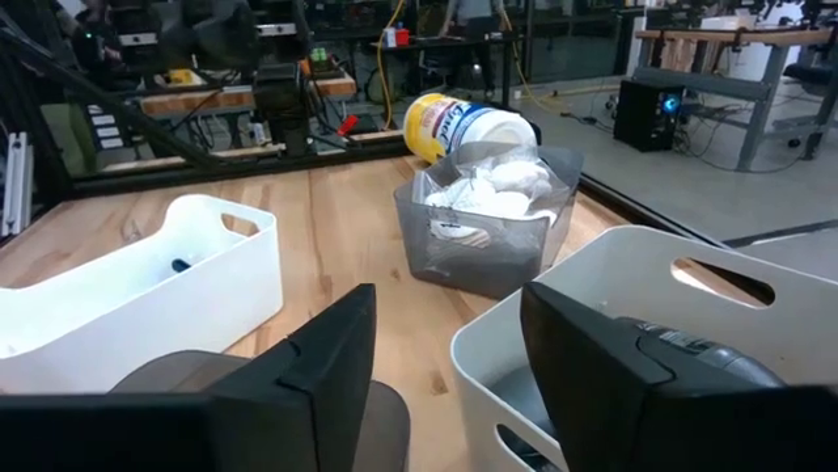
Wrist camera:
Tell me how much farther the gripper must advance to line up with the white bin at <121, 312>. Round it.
12 centimeters.
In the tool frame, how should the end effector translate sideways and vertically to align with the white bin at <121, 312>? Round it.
Left by 19 centimeters, down by 8 centimeters.
